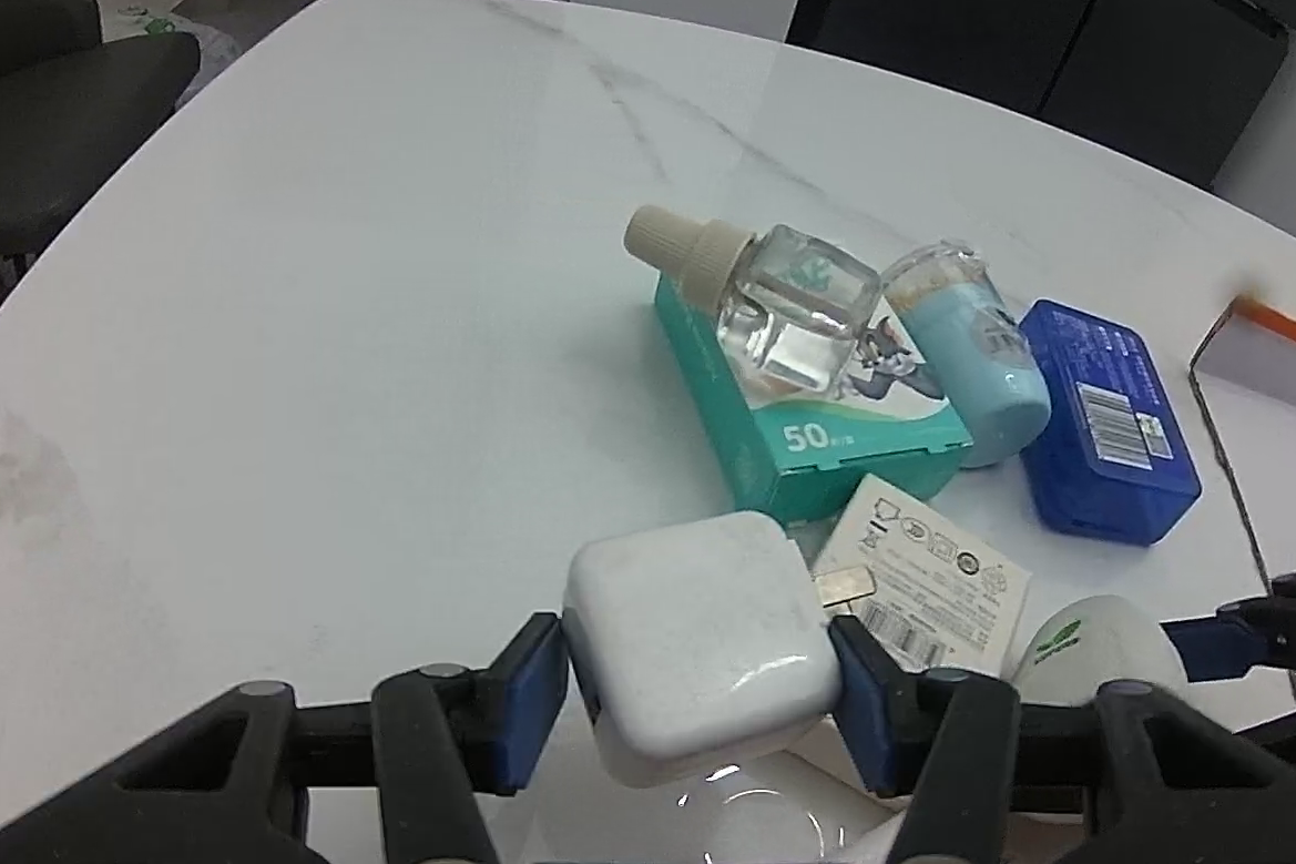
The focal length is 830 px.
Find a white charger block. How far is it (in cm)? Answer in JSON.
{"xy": [701, 641], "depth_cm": 12.8}
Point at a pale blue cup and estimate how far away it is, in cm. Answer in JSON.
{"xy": [977, 353], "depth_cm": 25.6}
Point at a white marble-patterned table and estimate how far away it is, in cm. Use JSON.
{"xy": [279, 309], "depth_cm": 25.6}
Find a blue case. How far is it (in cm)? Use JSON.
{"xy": [1105, 422], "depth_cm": 26.6}
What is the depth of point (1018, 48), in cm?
116.0
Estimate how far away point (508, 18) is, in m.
0.43
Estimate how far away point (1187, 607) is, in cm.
26.5
